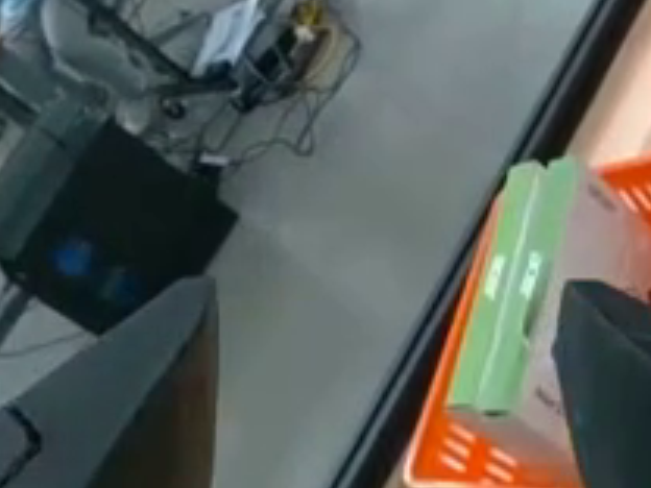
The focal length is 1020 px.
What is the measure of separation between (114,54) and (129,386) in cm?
343.5

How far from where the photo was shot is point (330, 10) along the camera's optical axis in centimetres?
321.7

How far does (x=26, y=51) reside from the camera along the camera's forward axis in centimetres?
320.3

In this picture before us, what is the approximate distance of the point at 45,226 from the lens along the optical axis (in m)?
2.603

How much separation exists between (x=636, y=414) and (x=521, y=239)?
34.4 cm

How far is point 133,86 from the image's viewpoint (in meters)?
3.419

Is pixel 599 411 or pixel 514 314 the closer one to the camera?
pixel 599 411

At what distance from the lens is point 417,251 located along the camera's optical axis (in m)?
2.167

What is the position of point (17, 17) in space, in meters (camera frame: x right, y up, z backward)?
(-1.001, 0.736, -3.204)

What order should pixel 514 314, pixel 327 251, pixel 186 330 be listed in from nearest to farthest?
pixel 186 330, pixel 514 314, pixel 327 251

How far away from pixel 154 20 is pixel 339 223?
5.206ft

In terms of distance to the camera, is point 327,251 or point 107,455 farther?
point 327,251

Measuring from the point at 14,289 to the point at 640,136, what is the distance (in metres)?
2.551

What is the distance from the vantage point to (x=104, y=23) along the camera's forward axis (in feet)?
10.862

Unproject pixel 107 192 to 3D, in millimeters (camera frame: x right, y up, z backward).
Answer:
(-576, 140, -2667)

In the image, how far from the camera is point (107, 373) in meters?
0.081

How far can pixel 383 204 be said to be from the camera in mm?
2364

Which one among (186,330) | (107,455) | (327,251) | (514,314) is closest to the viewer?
(107,455)

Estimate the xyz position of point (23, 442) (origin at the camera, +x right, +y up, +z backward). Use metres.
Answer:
(-0.020, -0.013, -0.069)

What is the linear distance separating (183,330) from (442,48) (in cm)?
255.9

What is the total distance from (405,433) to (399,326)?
1.515 m

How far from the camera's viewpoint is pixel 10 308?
2946mm
